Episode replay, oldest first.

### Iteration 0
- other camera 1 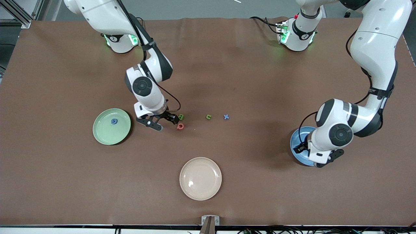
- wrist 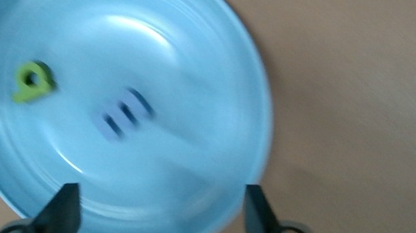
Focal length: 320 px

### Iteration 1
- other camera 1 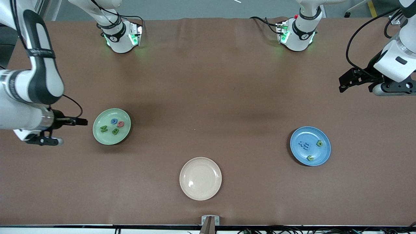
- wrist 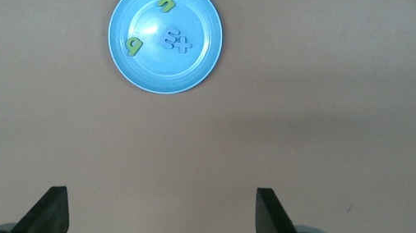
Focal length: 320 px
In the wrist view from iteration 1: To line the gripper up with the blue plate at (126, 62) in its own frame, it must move 6.9cm up.
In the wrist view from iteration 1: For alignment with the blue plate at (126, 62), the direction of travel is left.
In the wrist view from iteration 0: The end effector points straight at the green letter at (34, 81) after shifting 9.0cm left and 6.0cm up.
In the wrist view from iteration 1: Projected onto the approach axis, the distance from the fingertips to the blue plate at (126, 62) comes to 41.7cm.
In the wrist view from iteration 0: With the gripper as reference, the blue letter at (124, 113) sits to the left.
